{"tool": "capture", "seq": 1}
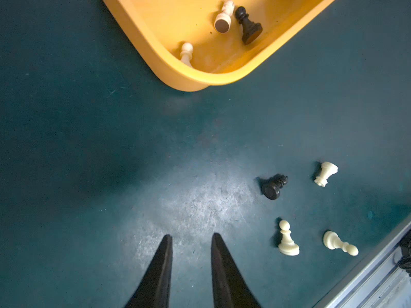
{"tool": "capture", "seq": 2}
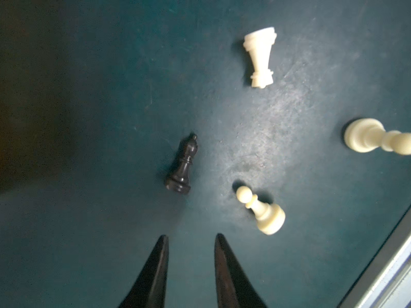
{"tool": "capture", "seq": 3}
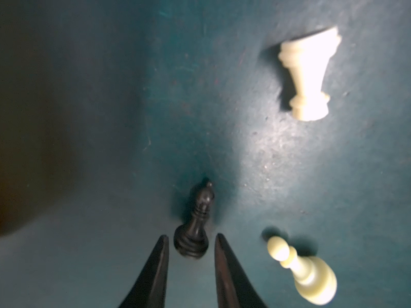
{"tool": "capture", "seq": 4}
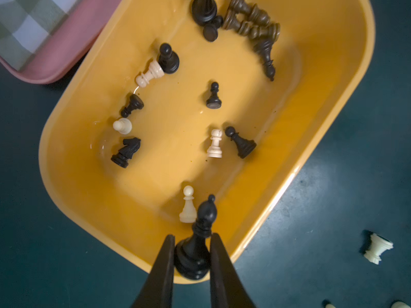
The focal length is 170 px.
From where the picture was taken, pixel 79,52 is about 15.2 cm away.
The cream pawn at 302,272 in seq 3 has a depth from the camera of 9.7 cm.
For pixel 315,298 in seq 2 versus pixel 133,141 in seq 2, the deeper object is pixel 315,298 in seq 2.
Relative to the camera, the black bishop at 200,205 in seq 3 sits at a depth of 9.0 cm.
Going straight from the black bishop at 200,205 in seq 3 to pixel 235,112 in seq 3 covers 4.7 cm.
